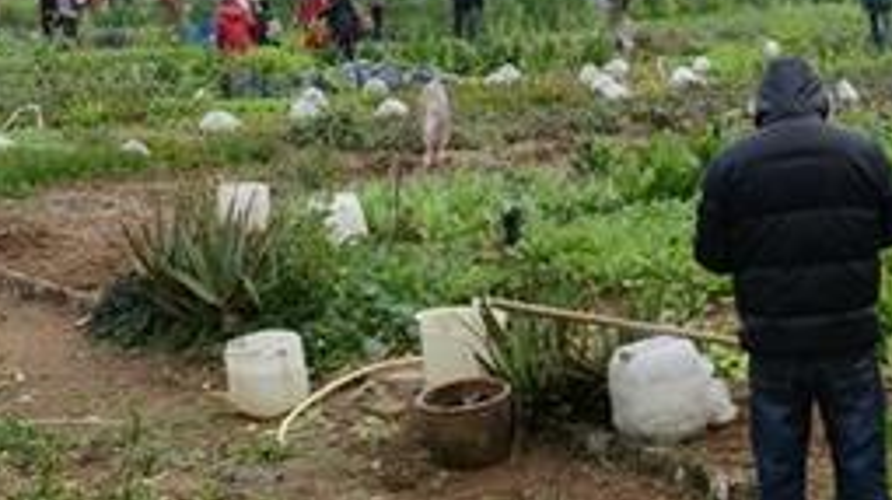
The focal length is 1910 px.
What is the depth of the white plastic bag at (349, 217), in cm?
1087.1
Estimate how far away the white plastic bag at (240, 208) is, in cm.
985.5
